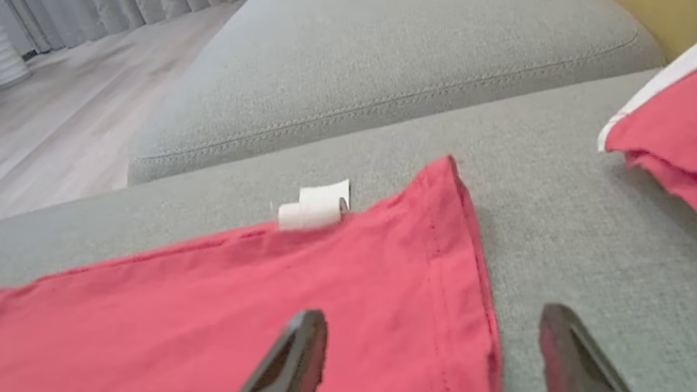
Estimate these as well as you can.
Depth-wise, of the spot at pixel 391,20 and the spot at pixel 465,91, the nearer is the spot at pixel 465,91.
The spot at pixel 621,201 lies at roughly 7.5 in from the camera.
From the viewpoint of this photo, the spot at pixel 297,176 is 11.7 in away.
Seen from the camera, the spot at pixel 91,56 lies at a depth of 128.6 in.
